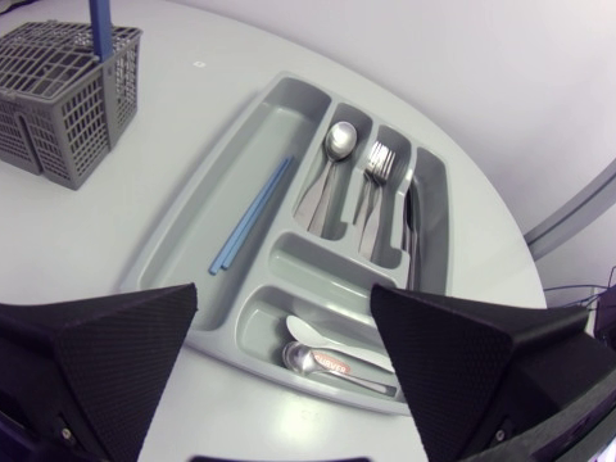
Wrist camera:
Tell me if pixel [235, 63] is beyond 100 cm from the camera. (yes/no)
No.
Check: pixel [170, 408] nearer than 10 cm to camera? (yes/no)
No.
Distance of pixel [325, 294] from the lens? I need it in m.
The distance between the lens and pixel [325, 294] is 0.268 m.
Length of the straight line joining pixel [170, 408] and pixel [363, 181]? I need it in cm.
The real-world distance between pixel [170, 408] and pixel [363, 181] is approximately 34.0 cm.
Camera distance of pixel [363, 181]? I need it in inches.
The distance between the lens and pixel [363, 181] is 15.0 in.
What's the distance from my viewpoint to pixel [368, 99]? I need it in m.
The estimated depth of pixel [368, 99] from the camera is 0.535 m.
